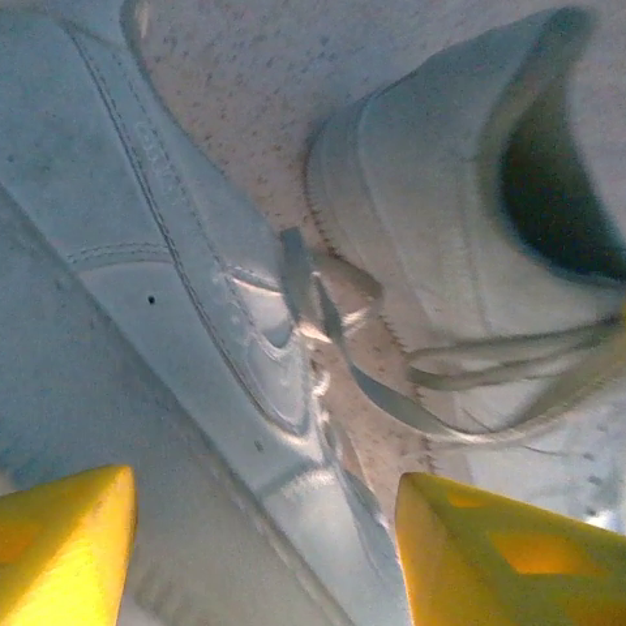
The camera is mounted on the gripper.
How much should the hand move up or down, in its own frame, to line up with the shoe @ <449, 183>? Answer in a sentence. -> It's 3.3 cm up.
To center the gripper on the shoe @ <449, 183>, go left or right? Tell me briefly. -> Looks like right.
What's the remaining forward stroke to the shoe @ <449, 183>? Tell me briefly. -> 11.2 cm forward.
